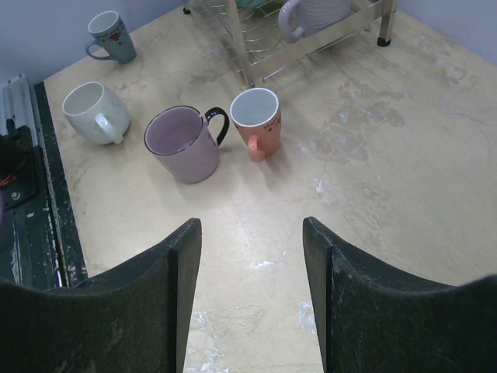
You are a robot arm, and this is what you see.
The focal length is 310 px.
Q: Does the white mug located at (99, 116) have a width above 5 in?
A: No
Q: Could you work out how the handle located at (109, 130) must move to reach the cup located at (254, 110), in terms of the camera's left/right, up/down and forward/back? I need it in inches. A rough figure will do.
A: right: 9, up: 1 and back: 2
Q: The cup is the destination. Which way should the white mug located at (99, 116) be pushed: left or right?
A: right
